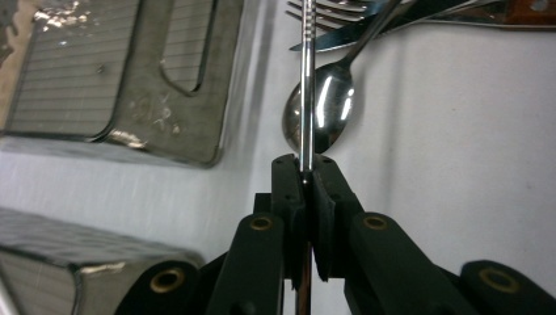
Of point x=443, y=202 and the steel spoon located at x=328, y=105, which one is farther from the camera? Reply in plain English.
The steel spoon located at x=328, y=105 is further away.
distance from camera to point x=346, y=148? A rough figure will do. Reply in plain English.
Approximately 15 cm.
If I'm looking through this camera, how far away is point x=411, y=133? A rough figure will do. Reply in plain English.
I'd say 14 cm.
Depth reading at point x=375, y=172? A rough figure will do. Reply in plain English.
Point x=375, y=172 sits about 14 cm away.
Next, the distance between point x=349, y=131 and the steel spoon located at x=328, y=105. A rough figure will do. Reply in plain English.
Straight line: 2 cm.
